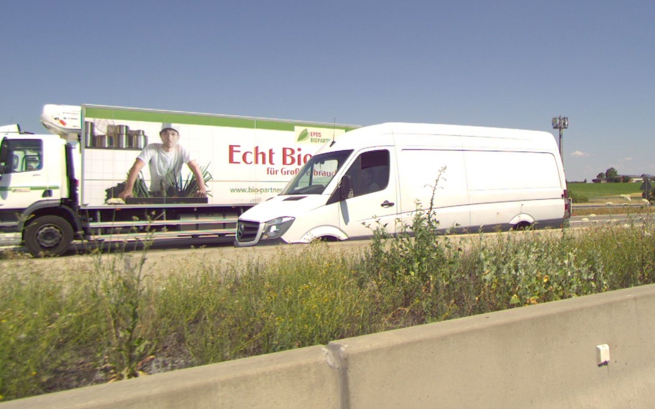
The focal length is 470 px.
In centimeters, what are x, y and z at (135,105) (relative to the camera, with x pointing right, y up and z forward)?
(-501, 251, 1249)

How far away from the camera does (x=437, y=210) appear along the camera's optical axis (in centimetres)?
807

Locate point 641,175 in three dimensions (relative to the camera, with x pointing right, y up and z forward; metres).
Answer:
(27.52, 2.48, 39.79)

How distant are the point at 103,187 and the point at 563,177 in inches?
446

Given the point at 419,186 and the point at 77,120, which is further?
the point at 77,120

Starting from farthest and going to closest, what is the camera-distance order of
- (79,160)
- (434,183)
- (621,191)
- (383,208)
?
(79,160) > (434,183) > (383,208) > (621,191)

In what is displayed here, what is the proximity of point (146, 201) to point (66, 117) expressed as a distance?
2.88 meters

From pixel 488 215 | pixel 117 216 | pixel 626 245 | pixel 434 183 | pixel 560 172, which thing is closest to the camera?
pixel 117 216

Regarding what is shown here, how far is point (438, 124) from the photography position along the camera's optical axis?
8.33 metres

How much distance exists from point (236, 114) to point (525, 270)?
1190 cm

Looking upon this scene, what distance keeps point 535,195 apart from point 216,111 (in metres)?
8.76

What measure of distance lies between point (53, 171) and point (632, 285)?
40.7 ft

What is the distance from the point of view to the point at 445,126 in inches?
332

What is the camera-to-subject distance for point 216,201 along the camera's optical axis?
13.5 m

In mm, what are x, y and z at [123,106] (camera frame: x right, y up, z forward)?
(-5274, 2461, 12385)

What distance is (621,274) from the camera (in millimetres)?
3940

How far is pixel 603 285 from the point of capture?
126 inches

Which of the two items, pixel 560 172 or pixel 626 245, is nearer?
pixel 626 245

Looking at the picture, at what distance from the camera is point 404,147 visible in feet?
25.9

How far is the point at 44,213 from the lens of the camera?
11849 millimetres

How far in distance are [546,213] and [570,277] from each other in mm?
7045

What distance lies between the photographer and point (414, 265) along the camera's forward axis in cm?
388

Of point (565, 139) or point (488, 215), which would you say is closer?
point (488, 215)
